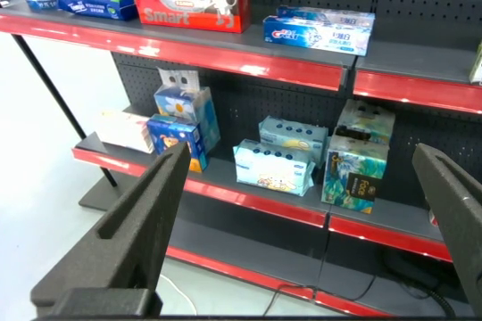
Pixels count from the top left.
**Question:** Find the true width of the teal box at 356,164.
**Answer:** 12.9 cm.

